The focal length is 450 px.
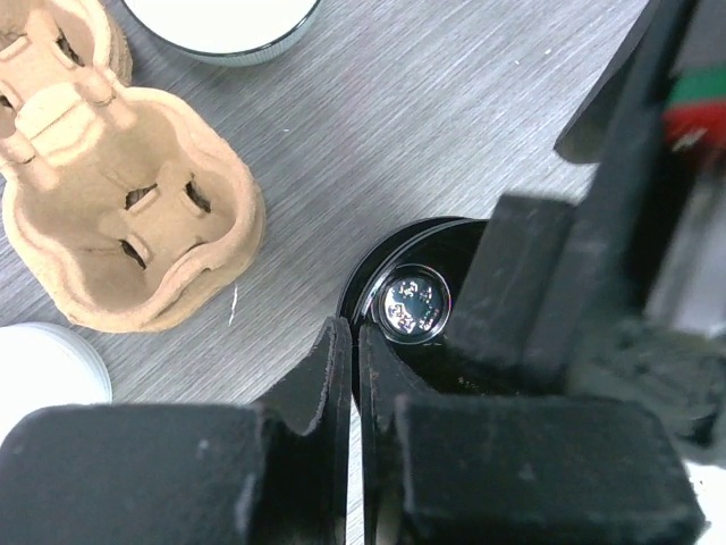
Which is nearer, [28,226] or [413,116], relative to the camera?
[28,226]

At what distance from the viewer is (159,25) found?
0.218 metres

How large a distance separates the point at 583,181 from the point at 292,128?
0.188m

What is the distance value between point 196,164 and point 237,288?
0.089 meters

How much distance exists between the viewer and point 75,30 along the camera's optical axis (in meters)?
0.225

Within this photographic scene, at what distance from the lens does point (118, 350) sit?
0.271m

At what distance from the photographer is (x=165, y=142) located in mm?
232

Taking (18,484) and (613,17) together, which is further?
(613,17)

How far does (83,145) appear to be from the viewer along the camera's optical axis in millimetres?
209

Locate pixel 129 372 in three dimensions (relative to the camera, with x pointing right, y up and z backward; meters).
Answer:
(-0.144, -0.060, -0.271)

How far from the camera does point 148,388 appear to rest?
0.891ft

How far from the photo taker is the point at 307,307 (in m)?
0.276

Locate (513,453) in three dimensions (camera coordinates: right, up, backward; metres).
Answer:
(0.011, -0.013, -0.032)

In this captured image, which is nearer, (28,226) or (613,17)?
(28,226)

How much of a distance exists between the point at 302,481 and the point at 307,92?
26.6 cm

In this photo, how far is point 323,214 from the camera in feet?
0.908

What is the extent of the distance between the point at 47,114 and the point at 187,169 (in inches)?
2.58

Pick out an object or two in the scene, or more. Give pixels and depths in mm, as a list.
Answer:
- brown pulp cup carrier (125, 216): 244 mm
